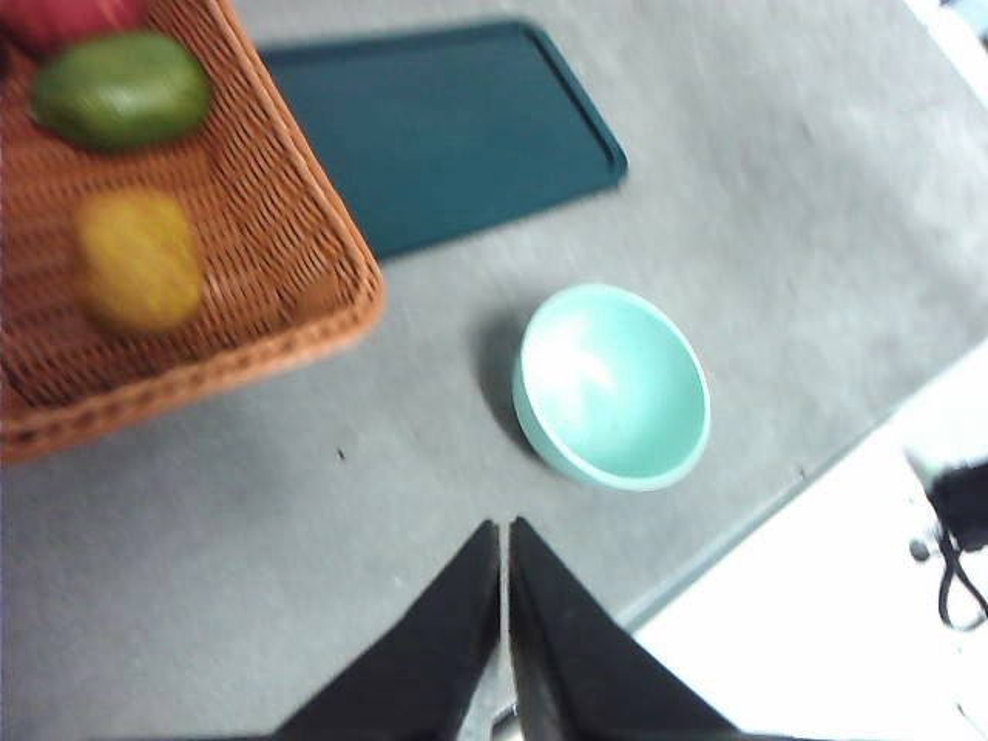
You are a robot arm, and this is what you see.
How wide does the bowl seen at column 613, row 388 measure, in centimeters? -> 12.3
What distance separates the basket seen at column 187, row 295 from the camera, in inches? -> 12.5
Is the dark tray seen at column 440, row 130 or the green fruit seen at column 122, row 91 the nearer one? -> green fruit
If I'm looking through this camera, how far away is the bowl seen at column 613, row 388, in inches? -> 18.0
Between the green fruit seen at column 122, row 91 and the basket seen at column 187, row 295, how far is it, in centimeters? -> 10.9
